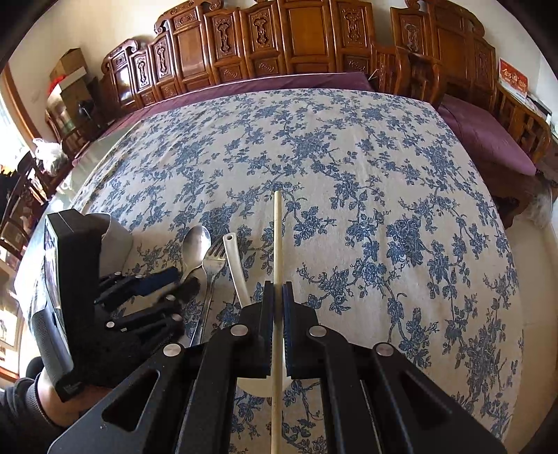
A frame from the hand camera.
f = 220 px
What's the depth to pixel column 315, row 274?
Maybe 21 centimeters.

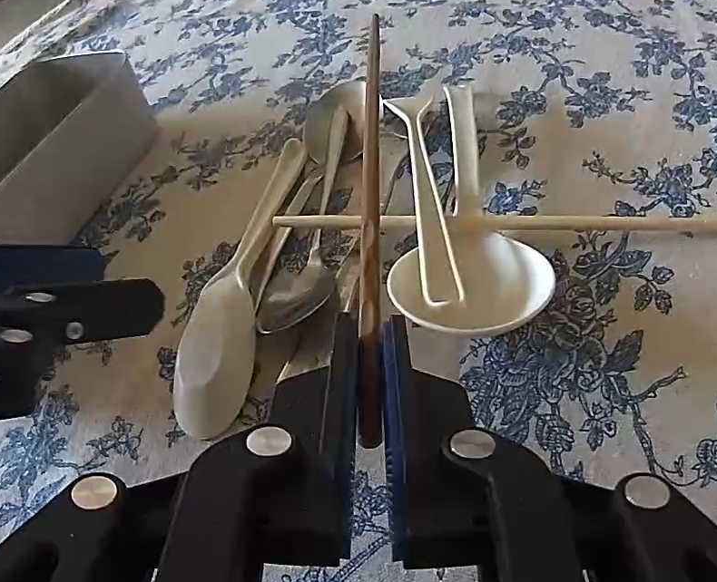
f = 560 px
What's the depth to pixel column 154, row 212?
Maybe 27 centimeters.

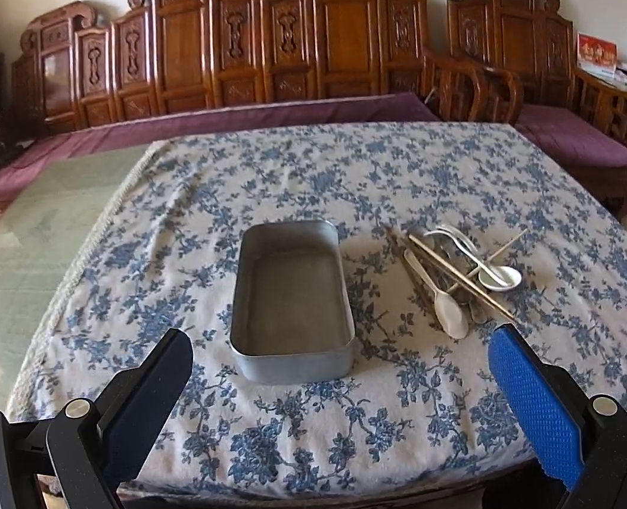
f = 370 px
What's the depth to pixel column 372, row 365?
Maybe 37 centimeters.

